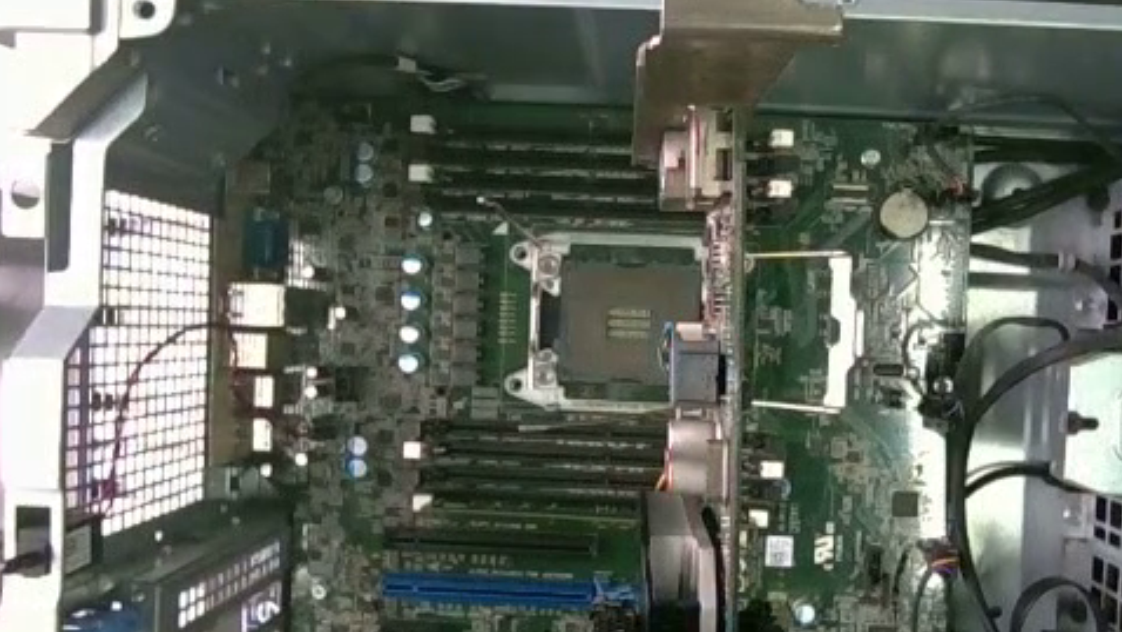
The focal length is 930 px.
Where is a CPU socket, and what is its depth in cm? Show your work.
Position in the image: (606, 290)
Edge pixels: (601, 410), (606, 233)
Span in pixels = sqrt((606 - 601)^2 + (410 - 233)^2) = 177 px
Physical span ≈ 7.5 cm
Depth = focal length * physical span / span in pixels = 930 * 7.5 / 177 = 39.4 cm
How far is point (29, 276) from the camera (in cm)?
41.2
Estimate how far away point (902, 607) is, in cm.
39.6
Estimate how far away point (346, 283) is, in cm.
39.6
